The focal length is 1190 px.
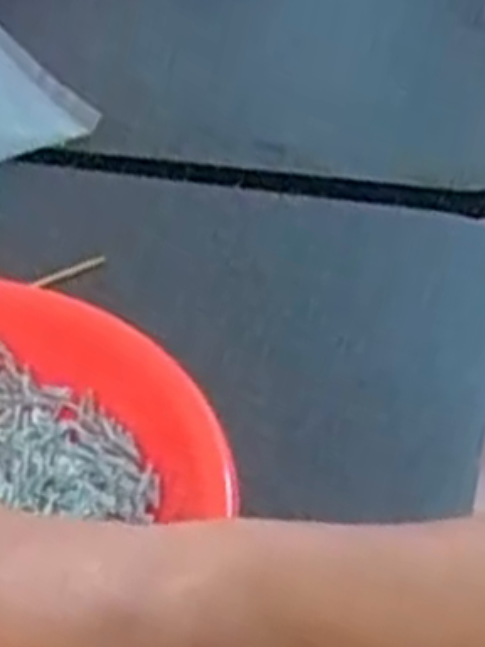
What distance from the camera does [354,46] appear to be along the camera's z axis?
2.876 ft

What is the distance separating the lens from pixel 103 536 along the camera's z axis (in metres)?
0.23

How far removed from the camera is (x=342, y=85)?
910 millimetres

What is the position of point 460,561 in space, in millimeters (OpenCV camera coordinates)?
(53, 58, 288)

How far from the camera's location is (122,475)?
392 mm

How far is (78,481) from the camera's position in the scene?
15.38 inches

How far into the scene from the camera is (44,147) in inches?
21.99

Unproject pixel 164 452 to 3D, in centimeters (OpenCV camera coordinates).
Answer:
(-2.6, 4.3, 39.6)

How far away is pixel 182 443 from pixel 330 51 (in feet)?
1.72

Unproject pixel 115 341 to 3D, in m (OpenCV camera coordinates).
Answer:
(-0.046, 0.007, 0.430)

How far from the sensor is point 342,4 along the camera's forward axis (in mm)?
848

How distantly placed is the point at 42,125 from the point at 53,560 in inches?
15.23

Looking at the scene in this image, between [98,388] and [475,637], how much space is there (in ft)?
0.62

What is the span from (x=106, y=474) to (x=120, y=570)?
0.561 ft

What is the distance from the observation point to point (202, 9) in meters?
0.83

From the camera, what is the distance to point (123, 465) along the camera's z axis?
39.6 cm
